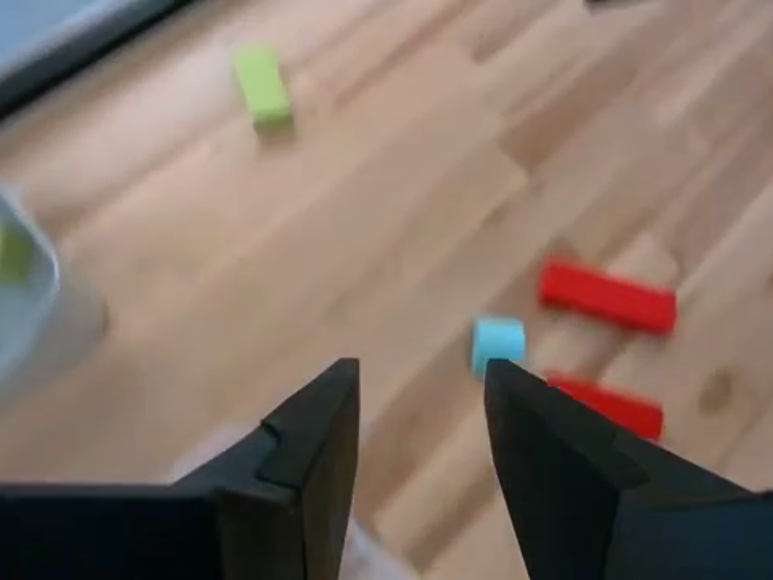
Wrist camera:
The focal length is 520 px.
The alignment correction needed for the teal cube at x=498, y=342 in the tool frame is 6.2 cm to the right and 8.5 cm down.
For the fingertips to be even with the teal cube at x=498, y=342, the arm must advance 20.4 cm.
